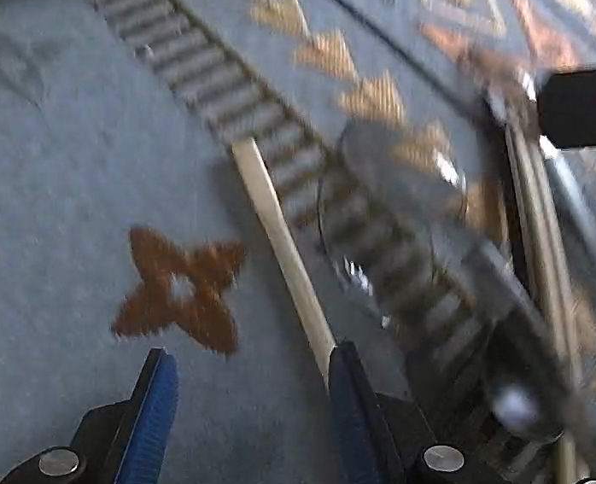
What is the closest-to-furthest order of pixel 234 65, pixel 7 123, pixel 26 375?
pixel 26 375
pixel 7 123
pixel 234 65

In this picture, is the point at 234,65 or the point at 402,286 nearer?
the point at 402,286

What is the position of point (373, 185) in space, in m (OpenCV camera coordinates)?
(0.025, -0.018, 0.171)

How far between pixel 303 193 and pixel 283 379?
2.30 inches

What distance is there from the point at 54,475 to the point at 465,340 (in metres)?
0.123

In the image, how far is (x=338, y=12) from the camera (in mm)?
206

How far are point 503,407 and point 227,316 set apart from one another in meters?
0.082

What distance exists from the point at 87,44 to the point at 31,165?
5.5 cm

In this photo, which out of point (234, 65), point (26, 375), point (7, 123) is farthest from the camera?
point (234, 65)

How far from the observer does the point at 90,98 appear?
0.161 m

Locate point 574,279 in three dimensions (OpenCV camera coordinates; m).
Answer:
(0.103, 0.014, 0.175)

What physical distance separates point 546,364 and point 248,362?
9.1 centimetres

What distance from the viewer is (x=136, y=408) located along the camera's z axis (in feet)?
0.303

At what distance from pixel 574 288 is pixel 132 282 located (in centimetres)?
15.1

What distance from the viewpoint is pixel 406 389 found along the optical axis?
0.471 feet

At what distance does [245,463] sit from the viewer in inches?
4.94

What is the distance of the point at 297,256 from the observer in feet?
0.495

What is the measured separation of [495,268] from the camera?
16.9cm

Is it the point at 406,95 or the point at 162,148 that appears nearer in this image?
the point at 162,148

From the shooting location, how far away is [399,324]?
152 mm

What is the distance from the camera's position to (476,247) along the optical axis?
17.0 centimetres

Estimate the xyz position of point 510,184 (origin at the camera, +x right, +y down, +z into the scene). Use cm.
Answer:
(8.0, -2.1, 18.6)
